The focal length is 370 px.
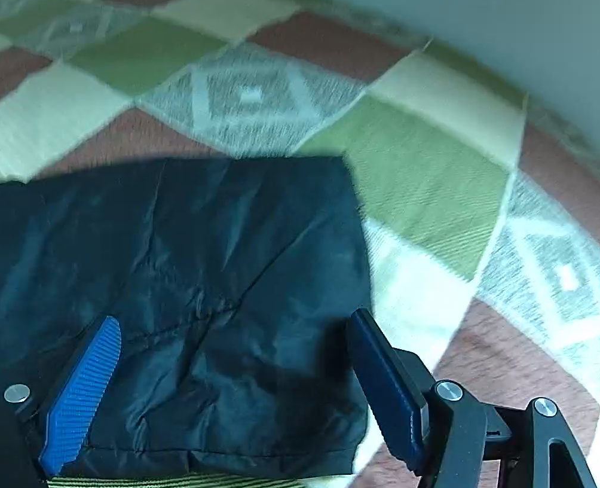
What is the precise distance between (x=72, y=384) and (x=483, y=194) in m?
0.20

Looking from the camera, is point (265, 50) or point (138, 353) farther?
point (265, 50)

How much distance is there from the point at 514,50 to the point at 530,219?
0.652 feet

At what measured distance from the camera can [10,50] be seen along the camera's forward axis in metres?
0.23

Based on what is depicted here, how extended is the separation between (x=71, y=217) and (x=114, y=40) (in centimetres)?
19.6

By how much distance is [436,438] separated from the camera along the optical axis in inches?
2.74

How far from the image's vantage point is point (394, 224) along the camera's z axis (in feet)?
0.54

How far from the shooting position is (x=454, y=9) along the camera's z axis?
27.7 centimetres

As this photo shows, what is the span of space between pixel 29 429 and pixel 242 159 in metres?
0.13

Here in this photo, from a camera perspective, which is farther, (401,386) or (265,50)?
(265,50)

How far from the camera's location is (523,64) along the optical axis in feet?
0.89

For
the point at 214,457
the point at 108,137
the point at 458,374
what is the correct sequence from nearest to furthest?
1. the point at 214,457
2. the point at 458,374
3. the point at 108,137

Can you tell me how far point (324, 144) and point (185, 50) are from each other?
135 mm

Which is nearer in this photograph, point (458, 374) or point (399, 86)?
point (458, 374)

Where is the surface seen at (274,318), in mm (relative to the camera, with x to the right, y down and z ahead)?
(-8, 24, 118)

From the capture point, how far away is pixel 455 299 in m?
0.15

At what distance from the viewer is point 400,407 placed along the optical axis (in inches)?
3.13

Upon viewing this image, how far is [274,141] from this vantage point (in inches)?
7.40

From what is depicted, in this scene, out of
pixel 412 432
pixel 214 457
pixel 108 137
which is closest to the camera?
pixel 412 432

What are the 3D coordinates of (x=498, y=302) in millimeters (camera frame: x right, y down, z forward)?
(92, 27, 150)

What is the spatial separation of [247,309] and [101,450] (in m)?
0.07

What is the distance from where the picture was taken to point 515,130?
23.3 centimetres

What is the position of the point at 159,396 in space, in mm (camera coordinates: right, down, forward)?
(-41, 47, 99)
